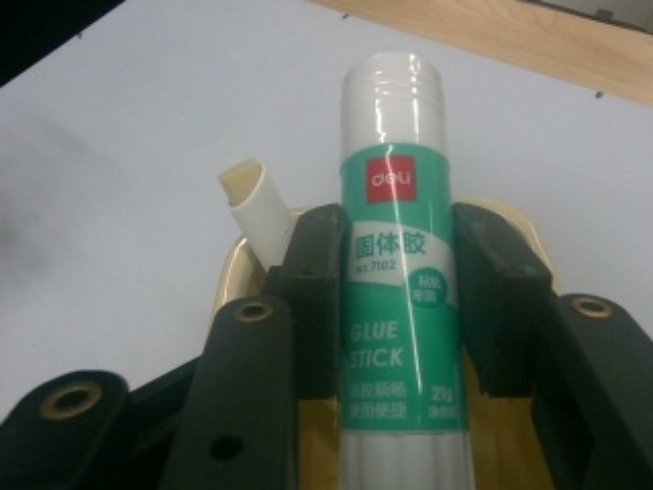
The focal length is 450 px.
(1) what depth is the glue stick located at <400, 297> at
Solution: About 89 mm.
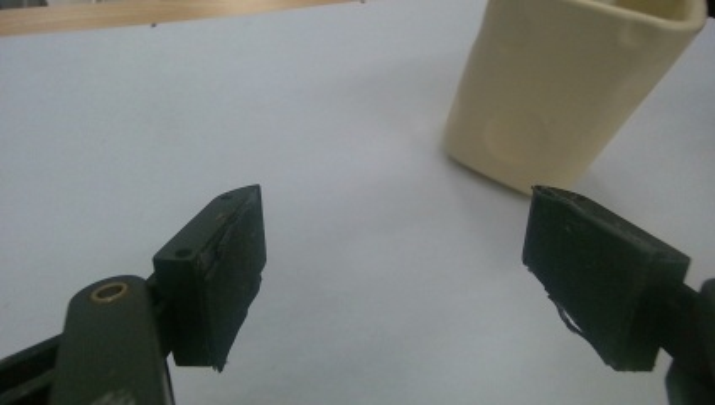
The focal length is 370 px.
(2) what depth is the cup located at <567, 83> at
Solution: About 163 mm.
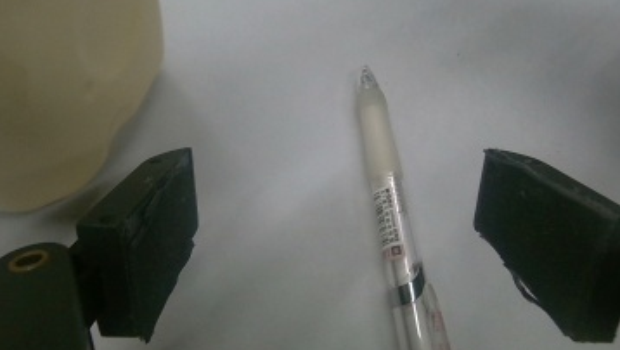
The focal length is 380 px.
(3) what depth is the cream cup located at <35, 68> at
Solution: About 71 mm.
